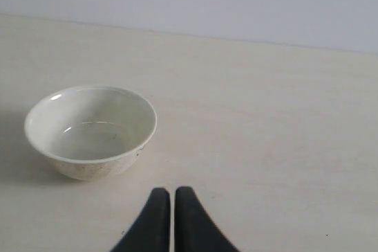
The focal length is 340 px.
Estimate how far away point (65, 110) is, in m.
0.38
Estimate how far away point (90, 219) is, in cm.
31.1
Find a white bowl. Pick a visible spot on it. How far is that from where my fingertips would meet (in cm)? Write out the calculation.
Where the fingertips would meet: pixel (173, 211), depth ~ 12.0 cm
White bowl: pixel (91, 131), depth ~ 39.9 cm
Ahead = object depth - fingertip depth = 39.9 - 12.0 = 27.9 cm
Right of the fingertips ~ -9.8 cm
Down from the fingertips ~ -1.9 cm
Distance = sqrt(ahead**2 + right**2 + down**2) = sqrt(27.9**2 + (-9.8)**2 + (-1.9)**2) = 29.6 cm
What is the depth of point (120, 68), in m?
0.55
